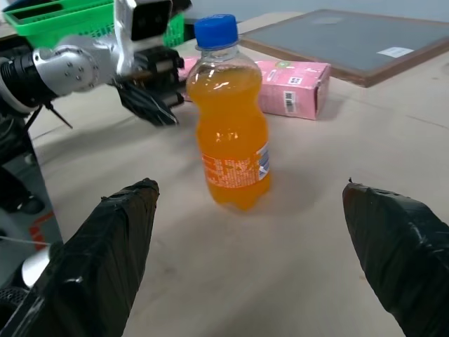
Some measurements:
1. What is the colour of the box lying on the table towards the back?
The box is pink.
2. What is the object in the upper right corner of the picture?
It is a flat grey panel with a brown frame.
3. how big is the bottle @ <230, 140> lengthwise
In millimetres, please. Leave out the unit.
152
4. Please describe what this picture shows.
The picture shows a bottle of orange liquid with a blue cap standing on a pale table between two black gripper fingers, with a robotic arm, a green basket, a pink box and a framed grey panel behind it.
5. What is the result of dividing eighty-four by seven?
Eighty-four divided by seven is twelve.
